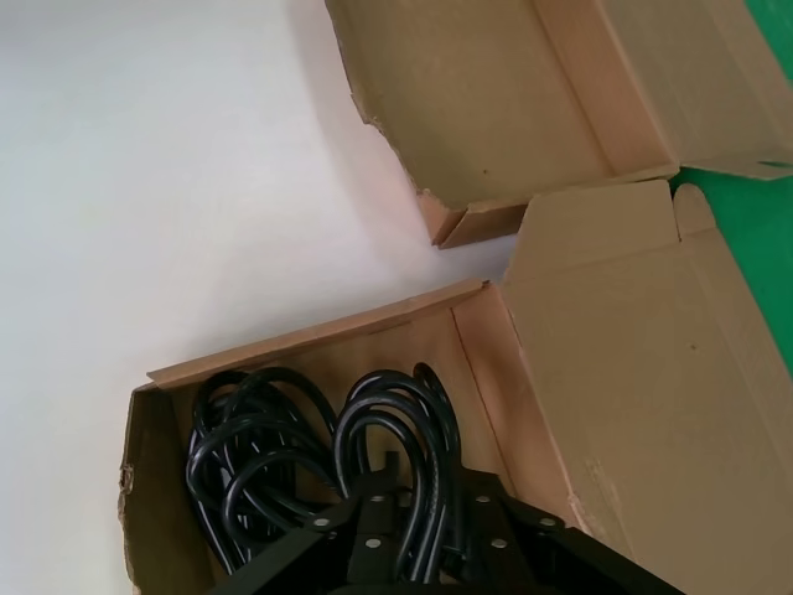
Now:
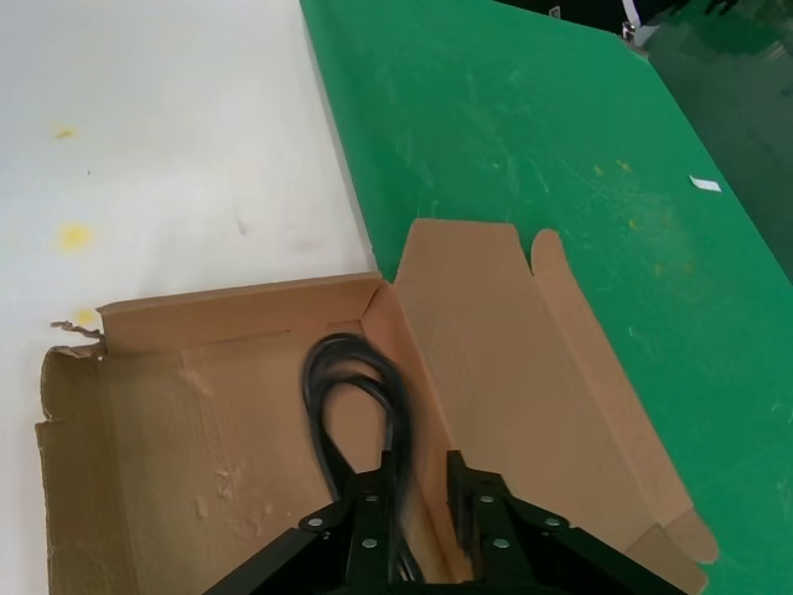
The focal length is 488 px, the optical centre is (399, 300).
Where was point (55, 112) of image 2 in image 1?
out of view
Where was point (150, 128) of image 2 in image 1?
out of view
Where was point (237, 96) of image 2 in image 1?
out of view
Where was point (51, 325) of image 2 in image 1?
out of view
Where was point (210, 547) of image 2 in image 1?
[427, 100]
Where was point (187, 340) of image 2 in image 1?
out of view
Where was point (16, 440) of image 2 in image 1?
[285, 20]
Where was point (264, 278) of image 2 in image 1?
out of view
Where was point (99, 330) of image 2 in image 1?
out of view
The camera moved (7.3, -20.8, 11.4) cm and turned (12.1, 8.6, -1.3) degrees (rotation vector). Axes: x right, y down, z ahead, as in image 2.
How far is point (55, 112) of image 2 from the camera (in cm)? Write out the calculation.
Match in image 1: out of view, so can't triangulate
Estimated depth ≈ 35.7 cm
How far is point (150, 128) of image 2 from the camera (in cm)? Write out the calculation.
Match in image 1: out of view, so can't triangulate
Estimated depth ≈ 38.4 cm
